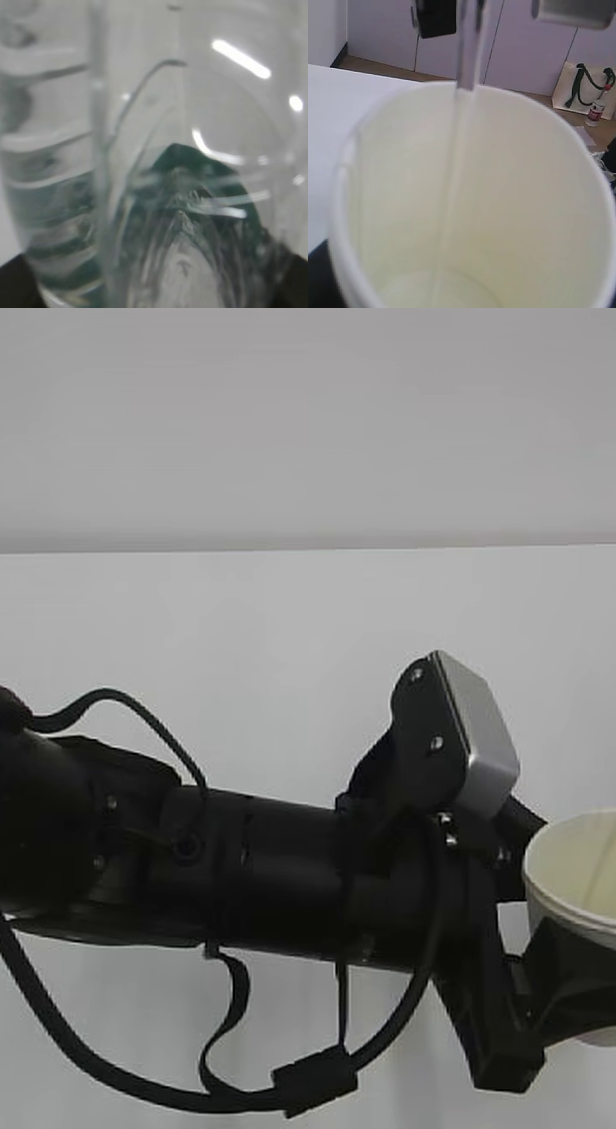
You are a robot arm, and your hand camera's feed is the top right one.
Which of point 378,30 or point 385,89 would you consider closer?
point 385,89

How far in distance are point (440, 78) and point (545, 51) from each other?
57.5cm

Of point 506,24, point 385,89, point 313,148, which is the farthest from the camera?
point 506,24

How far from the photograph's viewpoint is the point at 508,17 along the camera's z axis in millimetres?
1894

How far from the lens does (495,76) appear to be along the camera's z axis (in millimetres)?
2101

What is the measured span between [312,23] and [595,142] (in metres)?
1.399

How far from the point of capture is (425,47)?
1.974 m

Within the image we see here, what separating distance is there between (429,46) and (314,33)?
0.671m

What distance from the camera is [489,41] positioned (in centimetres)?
197.6

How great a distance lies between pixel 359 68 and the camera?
196.9cm

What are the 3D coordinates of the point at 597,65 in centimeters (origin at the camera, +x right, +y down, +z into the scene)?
(72.8, -48.0, 206.2)

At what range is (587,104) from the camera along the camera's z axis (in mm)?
2092

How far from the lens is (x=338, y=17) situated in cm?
171.5

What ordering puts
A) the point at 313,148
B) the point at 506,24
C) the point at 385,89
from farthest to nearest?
the point at 506,24
the point at 385,89
the point at 313,148

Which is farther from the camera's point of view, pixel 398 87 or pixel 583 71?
pixel 583 71

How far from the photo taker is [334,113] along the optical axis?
0.390 meters

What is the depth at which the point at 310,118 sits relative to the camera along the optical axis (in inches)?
14.79

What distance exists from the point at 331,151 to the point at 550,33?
5.948 ft

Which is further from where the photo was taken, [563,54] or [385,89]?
[563,54]

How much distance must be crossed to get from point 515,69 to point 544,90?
21.8cm

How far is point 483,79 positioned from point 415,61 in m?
0.393

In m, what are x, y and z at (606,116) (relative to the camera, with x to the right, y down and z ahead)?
(0.797, -0.210, 2.125)

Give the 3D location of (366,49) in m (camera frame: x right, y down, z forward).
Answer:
(-0.518, -0.567, 1.999)
